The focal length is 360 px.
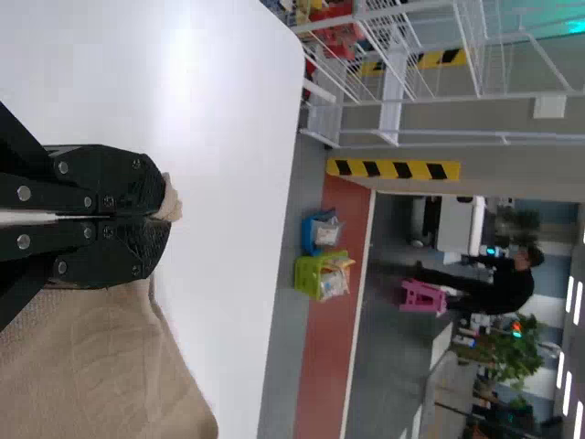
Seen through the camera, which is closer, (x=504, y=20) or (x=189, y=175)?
(x=189, y=175)

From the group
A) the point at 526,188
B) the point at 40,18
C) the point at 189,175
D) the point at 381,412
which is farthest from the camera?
the point at 381,412

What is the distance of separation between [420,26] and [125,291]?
6.560 ft

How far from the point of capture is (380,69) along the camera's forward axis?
84.93 inches

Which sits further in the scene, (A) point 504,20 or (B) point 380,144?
(B) point 380,144

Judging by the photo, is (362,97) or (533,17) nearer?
(533,17)

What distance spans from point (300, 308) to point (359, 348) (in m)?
1.26

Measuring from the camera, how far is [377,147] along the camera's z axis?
212.6 cm

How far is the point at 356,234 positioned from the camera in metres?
2.85

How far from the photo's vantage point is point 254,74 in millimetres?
479

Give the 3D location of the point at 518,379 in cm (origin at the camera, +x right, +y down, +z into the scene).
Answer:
(476.7, 343.1, 746.5)

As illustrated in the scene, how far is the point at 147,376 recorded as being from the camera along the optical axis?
37.5cm

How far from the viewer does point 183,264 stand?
0.42 metres

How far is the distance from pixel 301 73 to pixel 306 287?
164.6 centimetres

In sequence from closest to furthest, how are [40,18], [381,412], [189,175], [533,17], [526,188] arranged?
1. [40,18]
2. [189,175]
3. [533,17]
4. [526,188]
5. [381,412]

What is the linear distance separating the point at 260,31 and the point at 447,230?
386.2 centimetres

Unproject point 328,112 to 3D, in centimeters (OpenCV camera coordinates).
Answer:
(21.6, -60.7, 211.3)

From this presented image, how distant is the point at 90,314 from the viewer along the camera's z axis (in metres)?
0.32

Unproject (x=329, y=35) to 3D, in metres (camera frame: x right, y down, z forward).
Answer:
(0.134, -0.643, 1.269)

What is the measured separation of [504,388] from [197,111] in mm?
12014

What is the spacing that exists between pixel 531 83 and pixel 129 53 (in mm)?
1981

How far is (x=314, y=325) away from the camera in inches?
95.47

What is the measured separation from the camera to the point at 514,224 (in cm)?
1211.1
